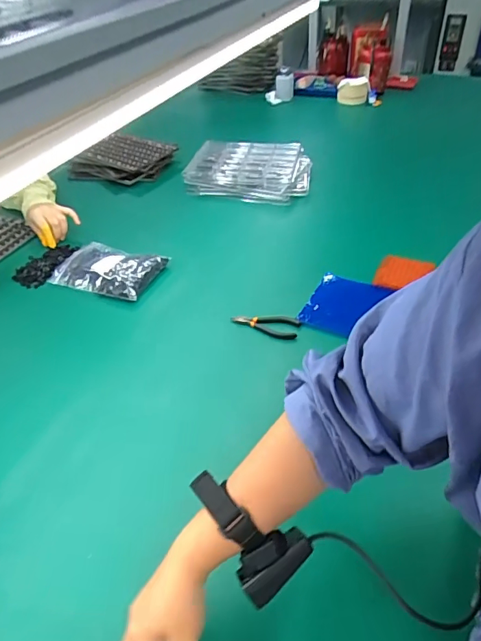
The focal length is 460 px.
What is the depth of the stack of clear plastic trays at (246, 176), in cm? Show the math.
Edge pixels: (182, 171), (310, 174)
Actual size ~ 33.0 cm
Size in pixels = sqrt((310 - 182)**2 + (174 - 171)**2) = 128 px
Distance from the camera = focal length * actual size / size in pixels = 460 * 33.0 / 128 = 118.6 cm
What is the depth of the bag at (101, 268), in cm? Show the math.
Edge pixels: (48, 281), (168, 259)
Actual size ~ 24.2 cm
Size in pixels = sqrt((168 - 48)**2 + (281 - 259)**2) = 122 px
Distance from the camera = focal length * actual size / size in pixels = 460 * 24.2 / 122 = 91.2 cm
